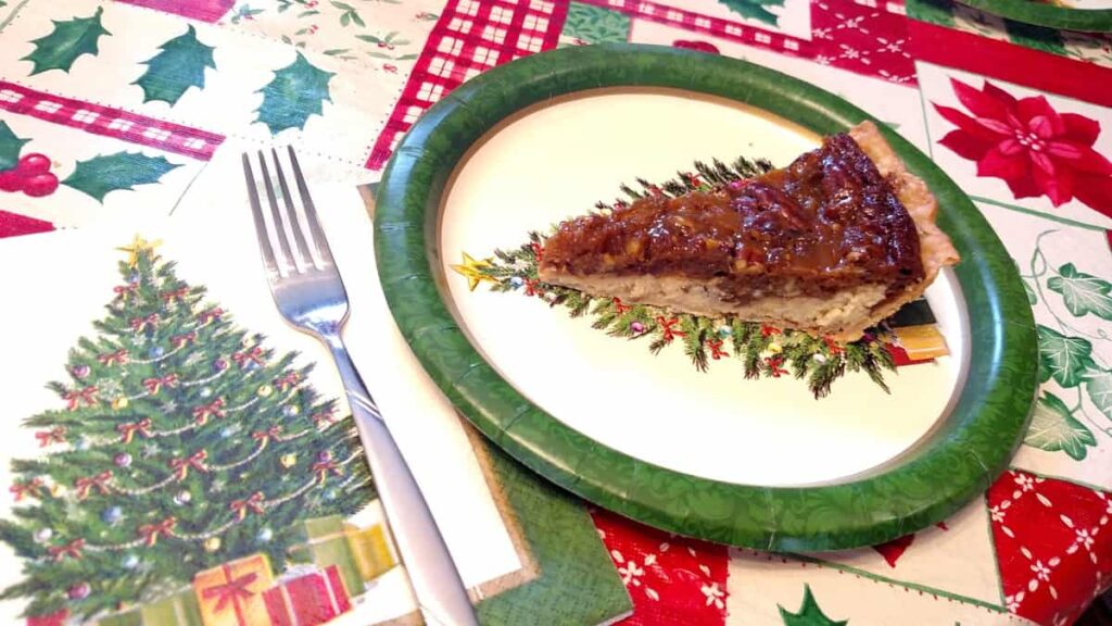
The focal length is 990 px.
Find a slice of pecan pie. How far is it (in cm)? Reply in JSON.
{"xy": [770, 241], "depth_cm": 32.0}
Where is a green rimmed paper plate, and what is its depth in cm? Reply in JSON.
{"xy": [664, 401], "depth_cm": 29.3}
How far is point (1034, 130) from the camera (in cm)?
42.5
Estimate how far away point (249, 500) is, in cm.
25.1
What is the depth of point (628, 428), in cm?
28.3
